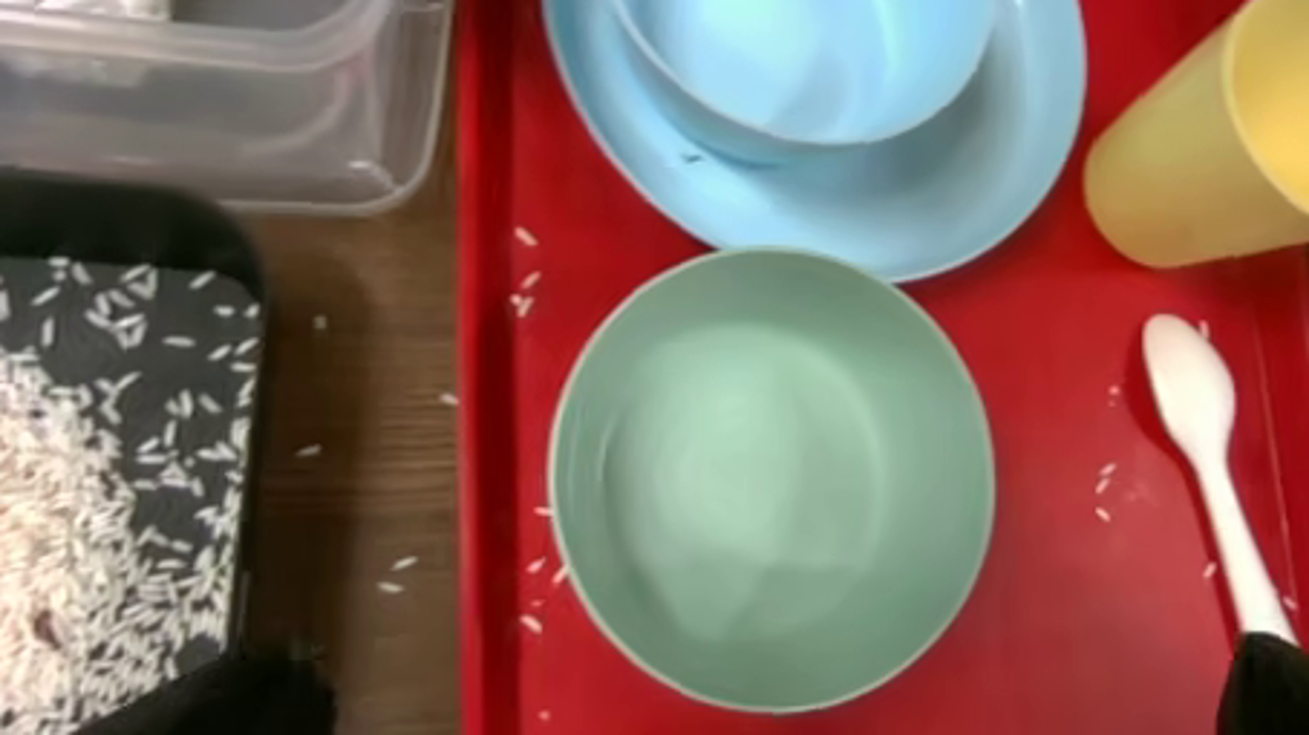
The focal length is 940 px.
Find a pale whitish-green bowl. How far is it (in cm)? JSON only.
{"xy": [768, 479], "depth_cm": 28.4}
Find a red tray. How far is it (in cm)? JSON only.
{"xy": [500, 410], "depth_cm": 26.6}
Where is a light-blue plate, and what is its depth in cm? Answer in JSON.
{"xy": [1033, 93], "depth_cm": 32.7}
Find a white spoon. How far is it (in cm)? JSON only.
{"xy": [1206, 448], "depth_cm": 32.7}
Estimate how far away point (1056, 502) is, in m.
0.313
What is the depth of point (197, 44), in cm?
16.7
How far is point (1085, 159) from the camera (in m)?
0.341
